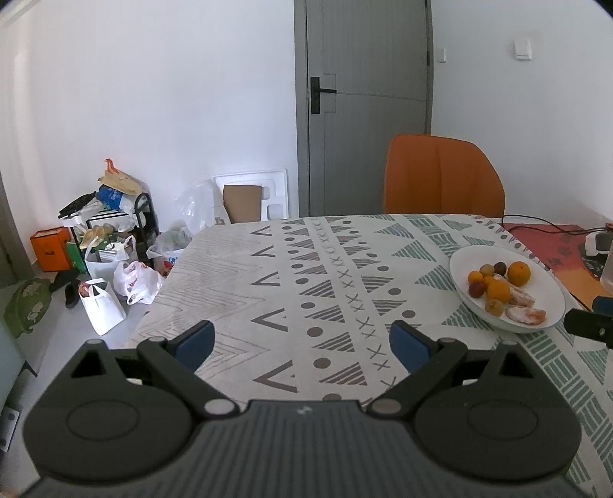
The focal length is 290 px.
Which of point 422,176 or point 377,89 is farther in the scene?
point 377,89

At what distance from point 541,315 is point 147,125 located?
6.386ft

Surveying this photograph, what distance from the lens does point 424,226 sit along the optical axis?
0.55 m

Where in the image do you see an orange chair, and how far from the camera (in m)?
(442, 179), 0.840 m

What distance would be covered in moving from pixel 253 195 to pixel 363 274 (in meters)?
1.40

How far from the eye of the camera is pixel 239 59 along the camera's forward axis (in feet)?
4.33

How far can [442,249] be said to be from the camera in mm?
471

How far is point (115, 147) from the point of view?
1464 mm

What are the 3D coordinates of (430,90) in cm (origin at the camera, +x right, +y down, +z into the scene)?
(80.1, -105.5, 146.1)

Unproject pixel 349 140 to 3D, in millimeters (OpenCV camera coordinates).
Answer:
(279, -701, 1622)

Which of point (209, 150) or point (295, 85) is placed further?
point (209, 150)

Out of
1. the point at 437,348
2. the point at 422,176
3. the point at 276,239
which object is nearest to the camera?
the point at 437,348

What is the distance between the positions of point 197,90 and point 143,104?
363 mm

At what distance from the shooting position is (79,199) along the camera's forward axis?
1479mm

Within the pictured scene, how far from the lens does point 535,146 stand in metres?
0.79

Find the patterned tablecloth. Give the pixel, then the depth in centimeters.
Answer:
(306, 276), 41.1 centimeters

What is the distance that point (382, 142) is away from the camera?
1.64 metres

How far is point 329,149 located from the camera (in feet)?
5.38

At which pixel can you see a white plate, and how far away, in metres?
[536, 290], 0.337 metres

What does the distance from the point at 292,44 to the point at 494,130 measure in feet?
3.87
